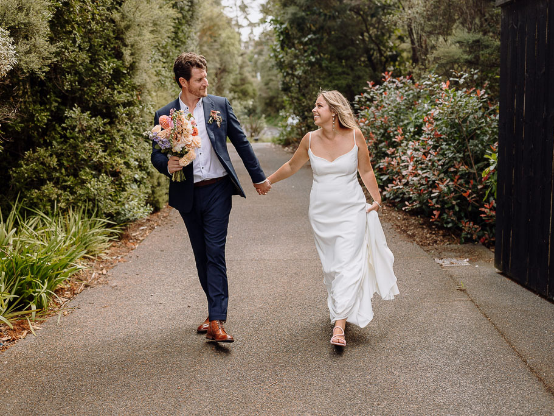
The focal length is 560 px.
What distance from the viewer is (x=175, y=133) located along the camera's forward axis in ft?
13.5

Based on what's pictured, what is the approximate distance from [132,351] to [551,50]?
4434 millimetres

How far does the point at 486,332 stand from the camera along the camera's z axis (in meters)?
4.46

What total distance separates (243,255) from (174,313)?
1999 millimetres

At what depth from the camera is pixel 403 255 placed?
22.4 ft

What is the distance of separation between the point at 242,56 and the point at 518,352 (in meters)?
29.7

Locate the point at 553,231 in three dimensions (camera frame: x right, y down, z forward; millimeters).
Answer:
(2497, 208, 5018)

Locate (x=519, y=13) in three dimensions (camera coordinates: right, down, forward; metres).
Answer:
(2.41, -1.93, 5.54)

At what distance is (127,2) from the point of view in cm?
784

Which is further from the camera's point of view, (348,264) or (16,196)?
(16,196)

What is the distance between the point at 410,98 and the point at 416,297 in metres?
5.87

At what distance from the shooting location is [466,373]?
378cm

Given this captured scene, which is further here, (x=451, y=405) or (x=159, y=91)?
(x=159, y=91)

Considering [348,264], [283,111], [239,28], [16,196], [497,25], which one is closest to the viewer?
[348,264]

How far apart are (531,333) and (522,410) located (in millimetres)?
1251

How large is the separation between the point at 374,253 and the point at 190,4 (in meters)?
9.48

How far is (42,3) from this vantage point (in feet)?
18.6

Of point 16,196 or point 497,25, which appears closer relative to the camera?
point 16,196

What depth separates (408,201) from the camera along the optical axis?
9.51 m

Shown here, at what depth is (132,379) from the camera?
12.7 ft

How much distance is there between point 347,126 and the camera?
442 cm

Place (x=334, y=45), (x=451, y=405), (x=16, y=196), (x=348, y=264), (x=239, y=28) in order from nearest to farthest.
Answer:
(x=451, y=405) → (x=348, y=264) → (x=16, y=196) → (x=334, y=45) → (x=239, y=28)

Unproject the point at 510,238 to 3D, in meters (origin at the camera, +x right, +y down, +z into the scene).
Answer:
(2.43, 0.32, 5.79)
